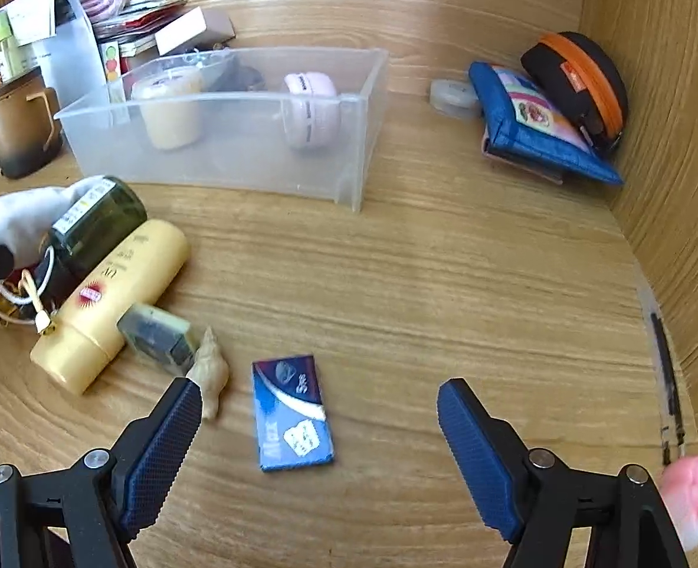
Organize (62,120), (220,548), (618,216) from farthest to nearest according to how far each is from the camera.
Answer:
(618,216), (62,120), (220,548)

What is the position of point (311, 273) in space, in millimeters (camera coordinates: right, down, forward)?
(-20, -6, 195)

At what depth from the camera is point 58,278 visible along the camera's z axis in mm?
150

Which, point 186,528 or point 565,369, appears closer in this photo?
point 186,528

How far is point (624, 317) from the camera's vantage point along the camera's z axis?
18.5 centimetres

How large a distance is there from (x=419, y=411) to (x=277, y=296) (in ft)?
0.29

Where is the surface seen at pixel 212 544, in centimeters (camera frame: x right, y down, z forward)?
(-4.7, 9.4, 9.9)

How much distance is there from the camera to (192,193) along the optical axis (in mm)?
243

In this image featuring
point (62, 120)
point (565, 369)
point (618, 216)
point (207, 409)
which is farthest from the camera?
point (618, 216)

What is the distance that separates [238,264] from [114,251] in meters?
0.07

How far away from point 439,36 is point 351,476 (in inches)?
17.53

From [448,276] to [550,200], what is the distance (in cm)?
15.0

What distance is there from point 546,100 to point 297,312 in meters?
0.29

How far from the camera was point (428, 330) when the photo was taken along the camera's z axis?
173 millimetres

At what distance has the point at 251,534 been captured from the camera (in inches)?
4.10

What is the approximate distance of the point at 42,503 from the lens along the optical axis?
1.76 inches

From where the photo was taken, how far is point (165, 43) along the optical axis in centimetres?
32.4

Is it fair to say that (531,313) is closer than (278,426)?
No

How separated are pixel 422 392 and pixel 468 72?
0.39m

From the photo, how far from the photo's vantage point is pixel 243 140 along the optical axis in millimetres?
212

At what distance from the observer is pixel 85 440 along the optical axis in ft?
0.38

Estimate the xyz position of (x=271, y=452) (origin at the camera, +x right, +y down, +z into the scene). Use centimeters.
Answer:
(-2.7, 6.1, 12.0)

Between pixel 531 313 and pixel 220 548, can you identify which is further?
pixel 531 313
